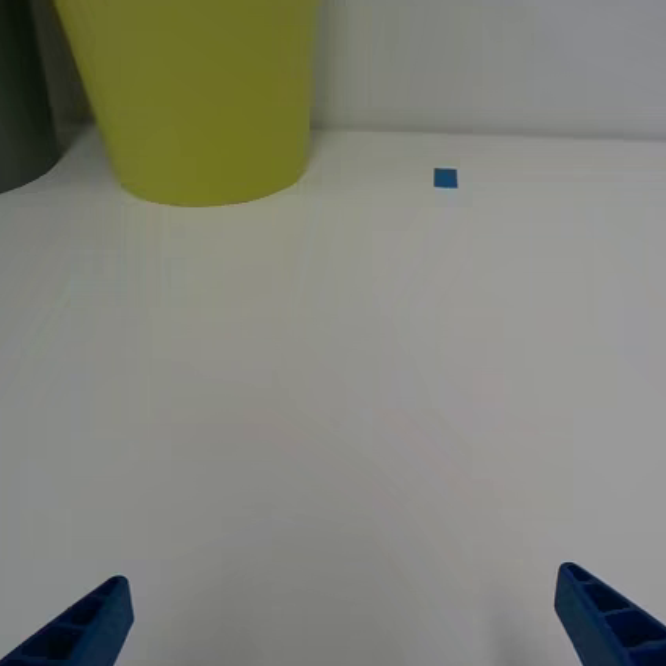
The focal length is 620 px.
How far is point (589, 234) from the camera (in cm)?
42.7
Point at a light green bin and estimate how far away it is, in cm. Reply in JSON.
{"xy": [189, 46], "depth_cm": 37.6}
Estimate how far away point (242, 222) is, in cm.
43.7
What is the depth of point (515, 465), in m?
0.268
